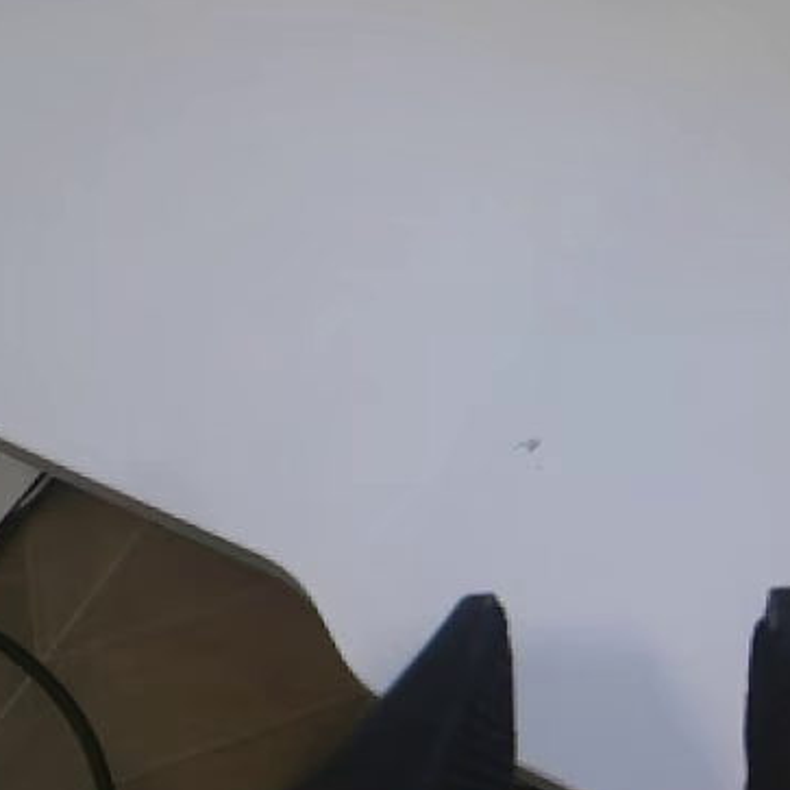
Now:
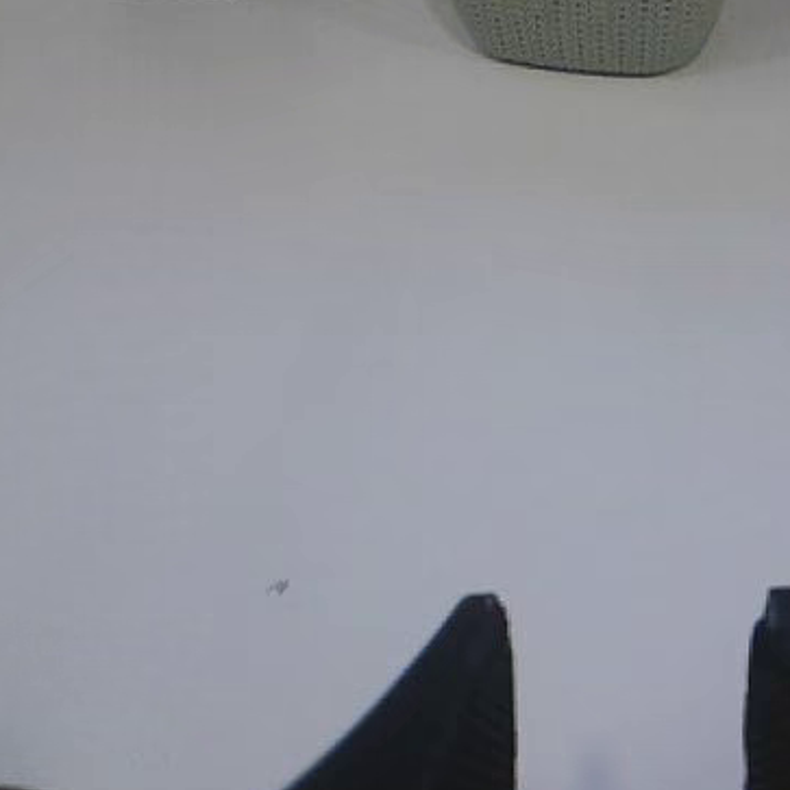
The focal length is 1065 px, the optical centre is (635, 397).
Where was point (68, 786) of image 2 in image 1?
[309, 569]
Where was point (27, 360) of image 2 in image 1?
[356, 162]
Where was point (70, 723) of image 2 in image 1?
[323, 512]
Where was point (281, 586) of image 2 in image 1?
[531, 444]
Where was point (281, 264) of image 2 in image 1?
[604, 128]
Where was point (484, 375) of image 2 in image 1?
[773, 294]
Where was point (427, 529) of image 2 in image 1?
[680, 433]
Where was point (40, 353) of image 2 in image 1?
[369, 159]
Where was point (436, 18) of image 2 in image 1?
out of view
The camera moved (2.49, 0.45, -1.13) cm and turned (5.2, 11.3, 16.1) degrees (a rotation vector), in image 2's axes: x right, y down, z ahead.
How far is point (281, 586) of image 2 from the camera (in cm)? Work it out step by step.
Same point in image 1: (531, 444)
Lens distortion: small
With the camera's turn undone = (531, 444) rotated by (-5.2, -11.3, -16.1) degrees = (345, 603)
Disparity in x = 345 − 281 = 64 px
Pixels from centre = 345 − 635 = -290 px
Depth = (focal length × move right − pixels from centre × move ahead) ÷ disparity = (1065 × 2.49 − (-290) × (-1.13)) ÷ 64 = (2651.85 − 327.7) ÷ 64 = 2324.15 ÷ 64 = 36.3 cm
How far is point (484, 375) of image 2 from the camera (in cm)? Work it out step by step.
Same point in image 1: (773, 294)
Lens distortion: small
With the camera's turn undone = (773, 294) rotated by (-5.2, -11.3, -16.1) degrees = (544, 386)
Disparity in x = 544 − 484 = 60 px
Pixels from centre = 544 − 635 = -91 px
Depth = (focal length × move right − pixels from centre × move ahead) ÷ disparity = (1065 × 2.49 − (-91) × (-1.13)) ÷ 60 = (2651.85 − 102.83) ÷ 60 = 2549.02 ÷ 60 = 42.5 cm
